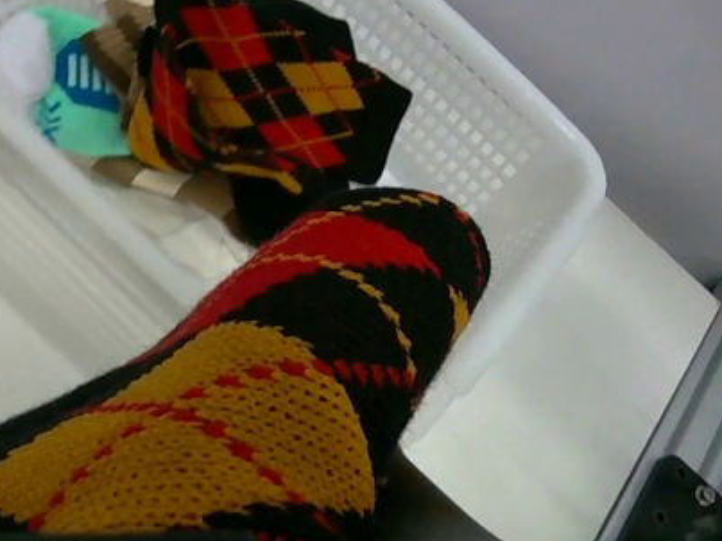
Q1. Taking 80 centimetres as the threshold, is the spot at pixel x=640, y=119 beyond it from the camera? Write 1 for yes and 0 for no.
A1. 0

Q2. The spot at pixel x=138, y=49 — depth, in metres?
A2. 0.399 metres

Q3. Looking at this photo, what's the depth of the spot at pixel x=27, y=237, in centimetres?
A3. 40.0 centimetres

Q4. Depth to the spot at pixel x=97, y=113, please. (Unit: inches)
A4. 16.1 inches

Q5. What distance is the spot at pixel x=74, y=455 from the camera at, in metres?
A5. 0.065 metres

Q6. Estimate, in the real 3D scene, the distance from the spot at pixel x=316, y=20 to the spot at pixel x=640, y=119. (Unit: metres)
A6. 0.301 metres

